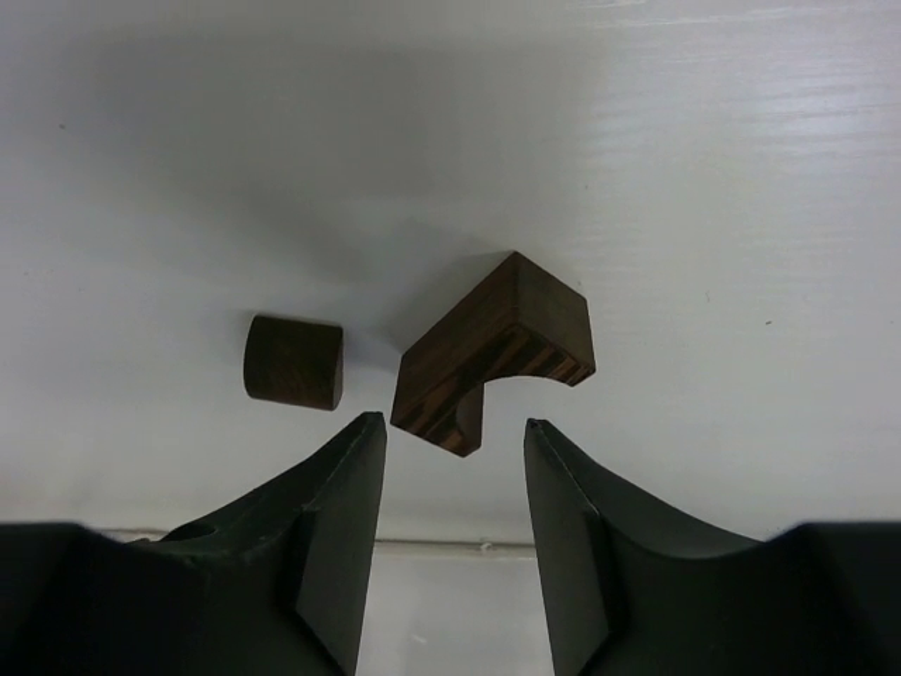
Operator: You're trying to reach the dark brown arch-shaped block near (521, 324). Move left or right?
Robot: right
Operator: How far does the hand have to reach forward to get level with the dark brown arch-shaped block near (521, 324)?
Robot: ~0.5 inches
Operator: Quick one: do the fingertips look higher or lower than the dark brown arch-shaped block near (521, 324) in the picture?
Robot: lower
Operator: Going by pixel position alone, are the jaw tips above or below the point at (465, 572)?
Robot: above
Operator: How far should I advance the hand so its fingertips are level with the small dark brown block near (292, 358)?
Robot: ~1.3 inches
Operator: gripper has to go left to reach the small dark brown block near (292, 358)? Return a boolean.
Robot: true
